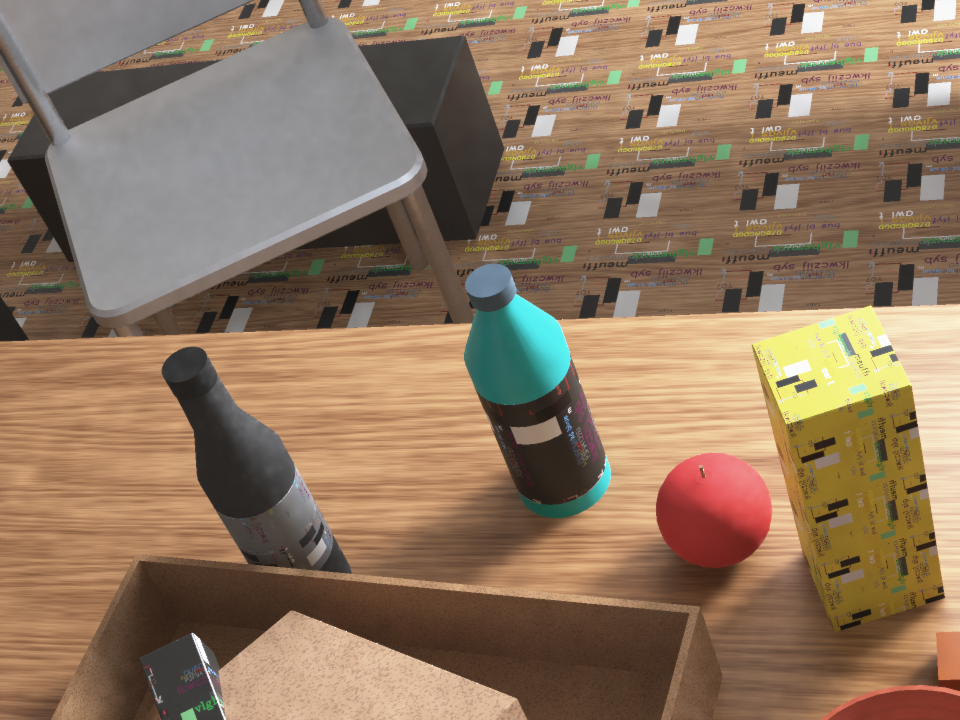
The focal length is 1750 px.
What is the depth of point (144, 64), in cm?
330.1
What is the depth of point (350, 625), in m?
1.17
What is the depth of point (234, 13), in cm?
333.8
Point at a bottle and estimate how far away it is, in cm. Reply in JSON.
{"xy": [533, 398], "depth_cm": 112.9}
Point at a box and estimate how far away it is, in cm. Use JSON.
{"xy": [852, 466], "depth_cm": 98.4}
